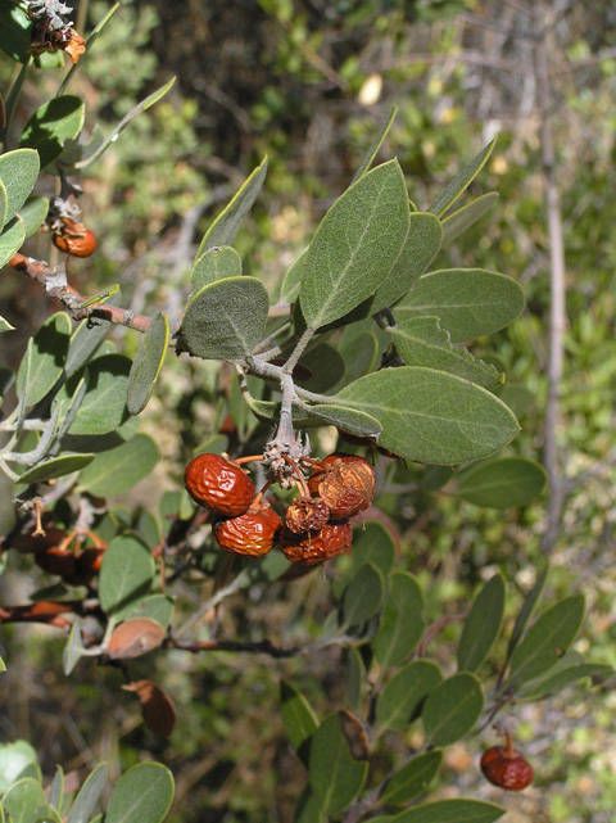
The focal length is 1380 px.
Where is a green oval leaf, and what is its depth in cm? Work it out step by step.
Position in the image: (431, 415)
Endpoints: (339, 392), (513, 435)
Size in pixels = sqrt((513 - 339)**2 + (435 - 392)**2) = 179 px
True size ~ 2.3 cm
Depth = focal length * true size / size in pixels = 1380 * 2.3 / 179 = 17.7 cm
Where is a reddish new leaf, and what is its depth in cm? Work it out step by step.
Position in the image: (135, 638)
Endpoints: (107, 650), (163, 628)
Size in pixels = sqrt((163 - 107)**2 + (650 - 628)**2) = 60 px
True size ~ 1.0 cm
Depth = focal length * true size / size in pixels = 1380 * 1.0 / 60 = 23.0 cm
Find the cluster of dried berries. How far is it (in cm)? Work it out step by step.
Position in the image: (302, 516)
Endpoints: (193, 498), (365, 509)
Size in pixels = sqrt((365 - 193)**2 + (509 - 498)**2) = 172 px
True size ~ 2.3 cm
Depth = focal length * true size / size in pixels = 1380 * 2.3 / 172 = 18.5 cm
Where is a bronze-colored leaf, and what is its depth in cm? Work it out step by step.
Position in the image: (154, 706)
Endpoints: (137, 681), (171, 732)
Size in pixels = sqrt((171 - 137)**2 + (732 - 681)**2) = 61 px
True size ~ 1.1 cm
Depth = focal length * true size / size in pixels = 1380 * 1.1 / 61 = 24.9 cm
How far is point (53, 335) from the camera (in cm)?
21.1
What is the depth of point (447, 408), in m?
0.178
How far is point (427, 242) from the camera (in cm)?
18.8
